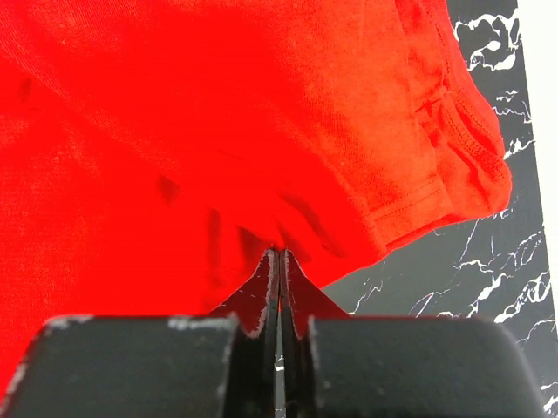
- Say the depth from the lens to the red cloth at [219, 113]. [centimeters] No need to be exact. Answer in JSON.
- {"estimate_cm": 13}
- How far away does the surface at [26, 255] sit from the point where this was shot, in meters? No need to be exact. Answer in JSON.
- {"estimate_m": 0.12}
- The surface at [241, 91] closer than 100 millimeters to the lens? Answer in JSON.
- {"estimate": false}
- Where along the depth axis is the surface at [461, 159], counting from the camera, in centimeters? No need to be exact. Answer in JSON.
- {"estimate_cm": 20}
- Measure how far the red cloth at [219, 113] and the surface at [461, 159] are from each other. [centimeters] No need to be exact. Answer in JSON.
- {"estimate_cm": 15}
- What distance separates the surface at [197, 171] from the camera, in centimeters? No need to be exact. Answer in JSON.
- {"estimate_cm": 14}
